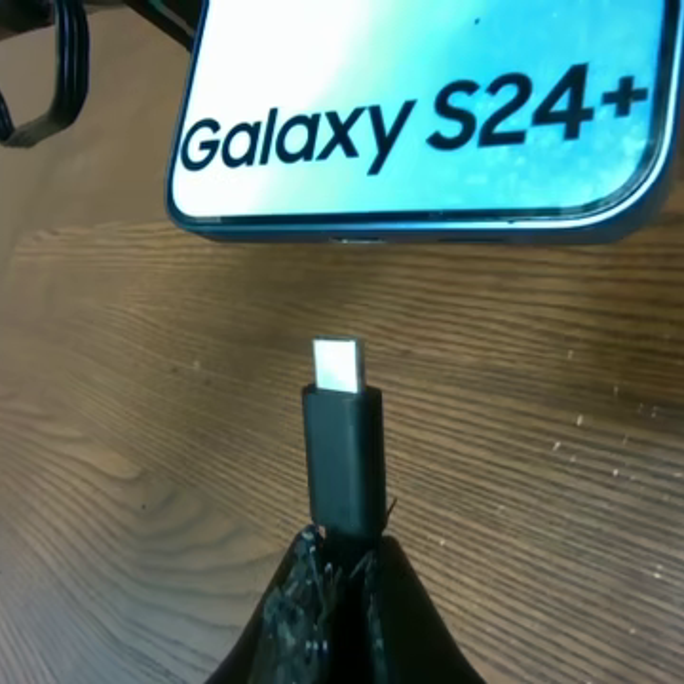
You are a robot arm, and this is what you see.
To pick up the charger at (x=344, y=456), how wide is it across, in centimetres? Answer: About 1.1 centimetres across.
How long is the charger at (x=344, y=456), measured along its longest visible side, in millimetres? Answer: Around 28 millimetres long.
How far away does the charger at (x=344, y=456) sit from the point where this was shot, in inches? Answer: The depth is 3.4 inches.
